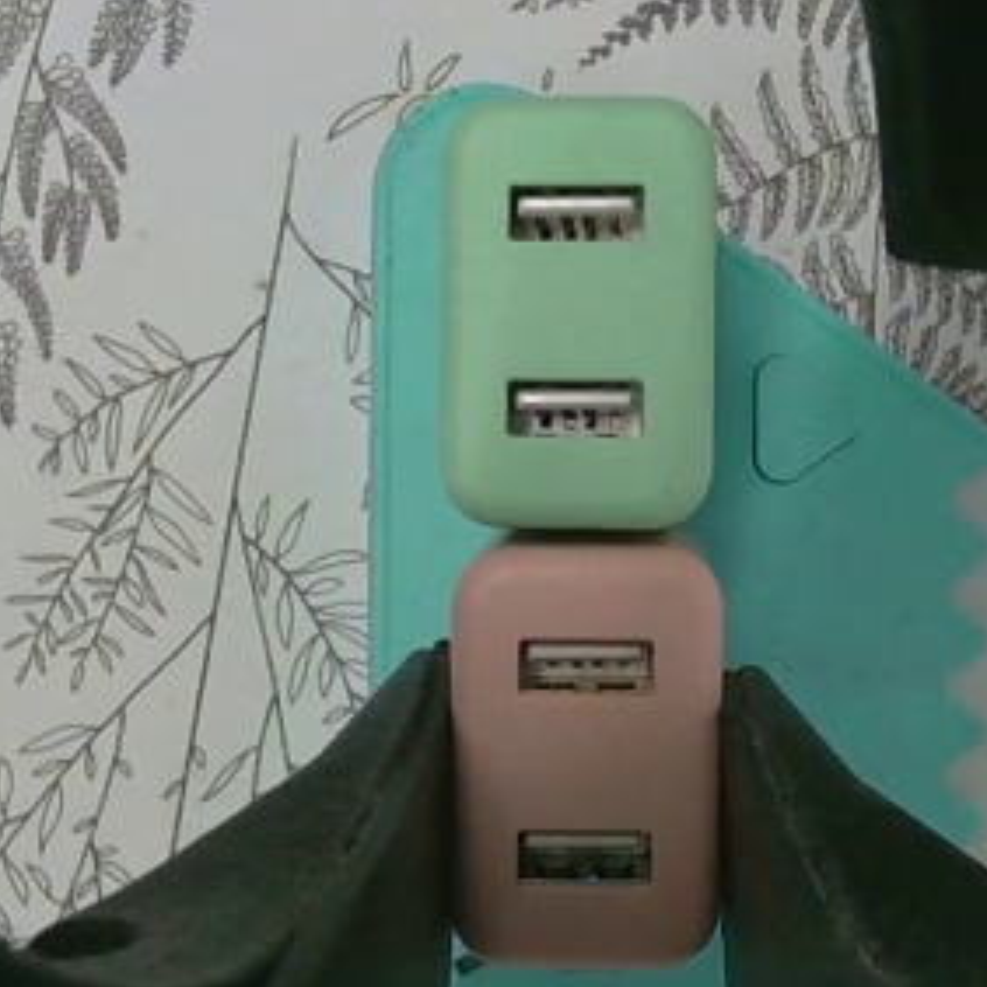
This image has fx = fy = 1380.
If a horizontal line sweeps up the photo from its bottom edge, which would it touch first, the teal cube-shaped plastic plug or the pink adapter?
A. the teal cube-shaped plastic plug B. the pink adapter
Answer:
B. the pink adapter
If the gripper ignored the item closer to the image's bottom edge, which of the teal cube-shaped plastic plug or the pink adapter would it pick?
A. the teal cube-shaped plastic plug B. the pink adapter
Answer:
A. the teal cube-shaped plastic plug
